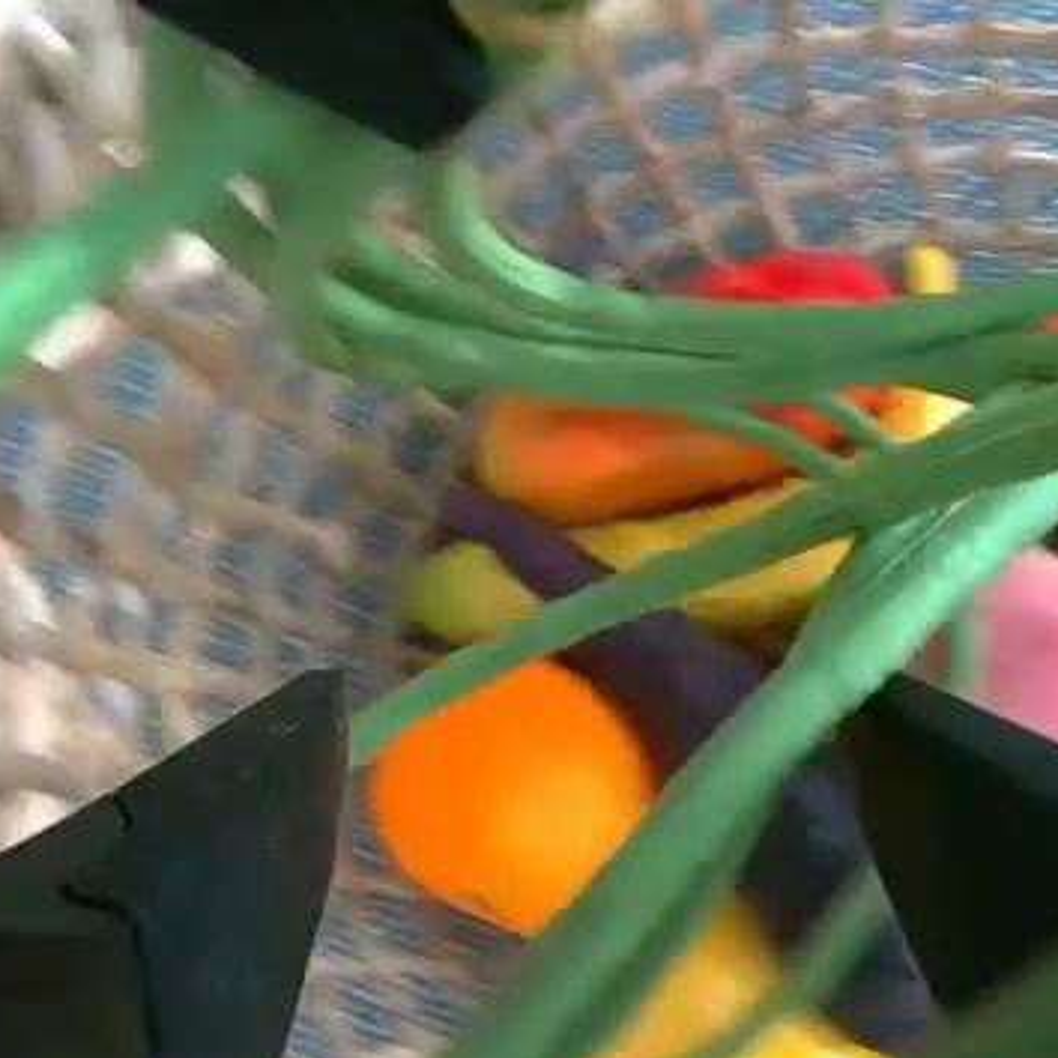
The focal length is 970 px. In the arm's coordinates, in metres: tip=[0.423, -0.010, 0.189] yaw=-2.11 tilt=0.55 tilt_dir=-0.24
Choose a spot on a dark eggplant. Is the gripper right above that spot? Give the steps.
Dark eggplant: at (691, 703)
Spot straight below the gripper: (650, 698)
Gap right in the picture: about 0.009 m
Gap up in the picture: about 0.000 m
Picture right, in the arm's axes = (cos(yaw), sin(yaw)) = (cos(-2.11), sin(-2.11)) = (-0.513, -0.858)
Picture up, in the arm's axes = (-sin(yaw), cos(yaw)) = (0.858, -0.513)
Move = gap right * picture right + gap up * picture up = 0.009 * (-0.513, -0.858) + 0.000 * (0.858, -0.513) = (-0.005, -0.008) m
Goal = tip + move = (0.423, -0.010) + (-0.005, -0.008) = (0.418, -0.018) m
Distance to move = sqrt((-0.005)^2 + (-0.008)^2) = 0.009 m
Lined up (within 0.02 m)? 0.009 < 0.02, so yes
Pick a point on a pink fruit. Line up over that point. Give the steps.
Pink fruit: at (1050, 673)
Spot straight below the gripper: (650, 698)
Gap right in the picture: about 0.086 m
Gap up in the picture: about 0.006 m
Picture right, in the arm's axes = (cos(yaw), sin(yaw)) = (cos(-2.11), sin(-2.11)) = (-0.513, -0.858)
Picture up, in the arm's axes = (-sin(yaw), cos(yaw)) = (0.858, -0.513)
Move = gap right * picture right + gap up * picture up = 0.086 * (-0.513, -0.858) + 0.006 * (0.858, -0.513) = (-0.039, -0.077) m
Goal = tip + move = (0.423, -0.010) + (-0.039, -0.077) = (0.384, -0.087) m
Distance to move = sqrt((-0.039)^2 + (-0.077)^2) = 0.086 m
Lined up to begin with (within 0.02 m)? 0.086 >= 0.02, so no
